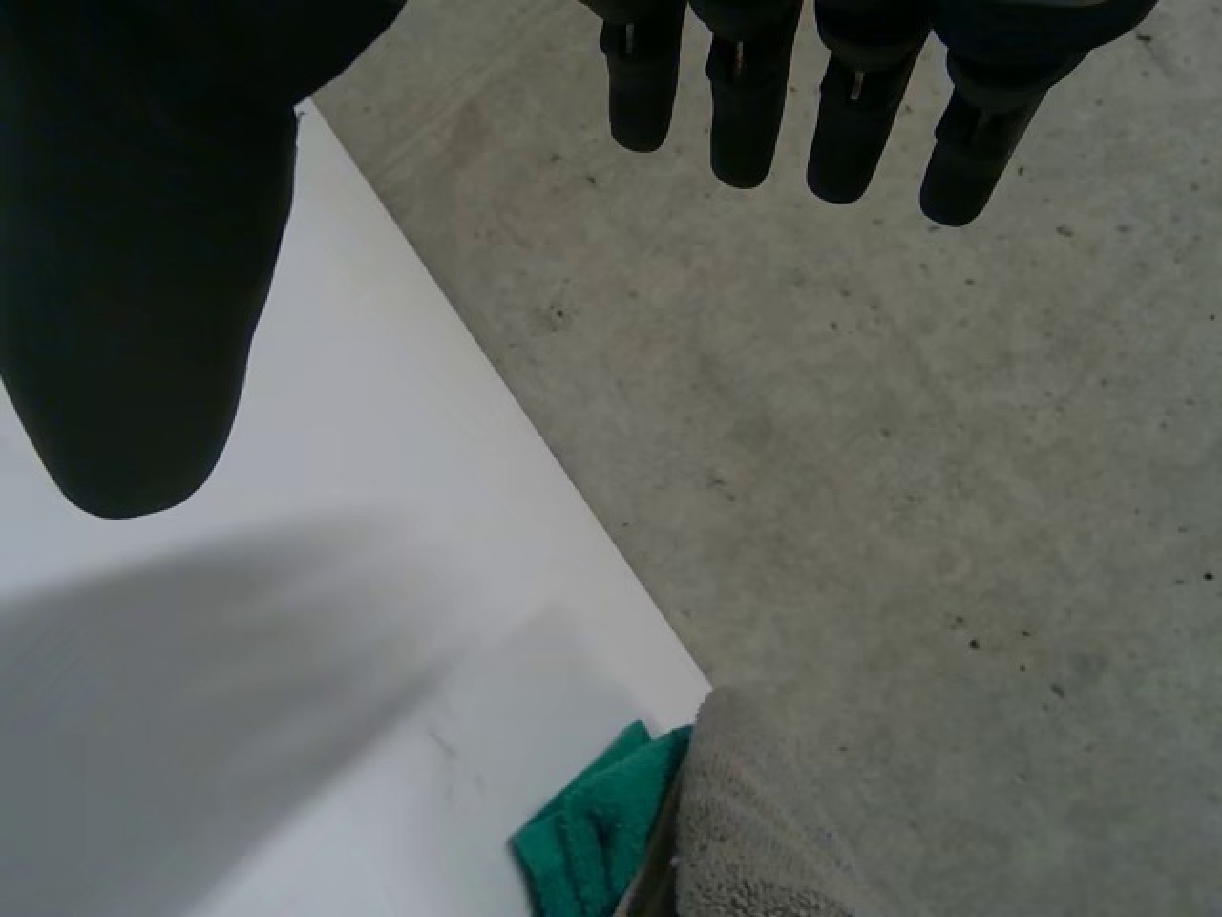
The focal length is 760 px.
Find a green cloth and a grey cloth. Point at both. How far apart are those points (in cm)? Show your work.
Green cloth: pixel (592, 831), depth ≈ 27.6 cm
Grey cloth: pixel (764, 824), depth ≈ 26.7 cm
Difference in the image plane ≈ 6.2 cm
Depth difference = 27.6 − 26.7 = 0.9 cm
Distance = √(difference in the image plane² + depth difference²) = √(6.2² + 0.9²) = 6.3 cm
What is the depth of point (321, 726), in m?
0.249
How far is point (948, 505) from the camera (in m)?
0.619
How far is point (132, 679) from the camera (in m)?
0.201
